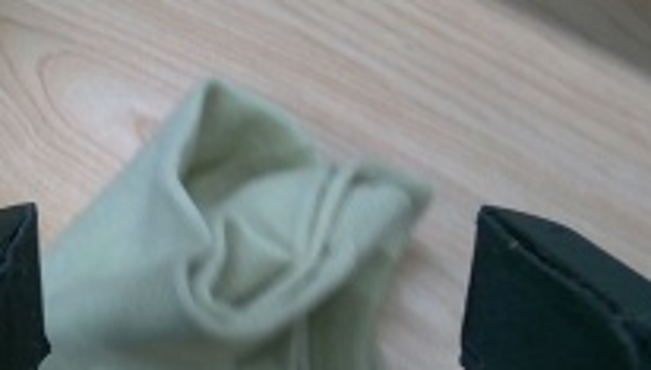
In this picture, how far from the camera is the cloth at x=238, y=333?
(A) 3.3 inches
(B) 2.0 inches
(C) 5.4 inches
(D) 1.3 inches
C
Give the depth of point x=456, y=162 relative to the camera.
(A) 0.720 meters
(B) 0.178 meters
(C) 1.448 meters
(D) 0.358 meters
B
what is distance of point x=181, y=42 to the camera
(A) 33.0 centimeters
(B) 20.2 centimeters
B
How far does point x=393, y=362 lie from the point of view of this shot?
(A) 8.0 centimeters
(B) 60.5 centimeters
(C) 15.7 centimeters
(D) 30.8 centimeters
C
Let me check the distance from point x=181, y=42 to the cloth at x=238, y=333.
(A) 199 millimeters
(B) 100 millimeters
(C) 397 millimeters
B
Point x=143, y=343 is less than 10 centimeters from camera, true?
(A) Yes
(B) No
B
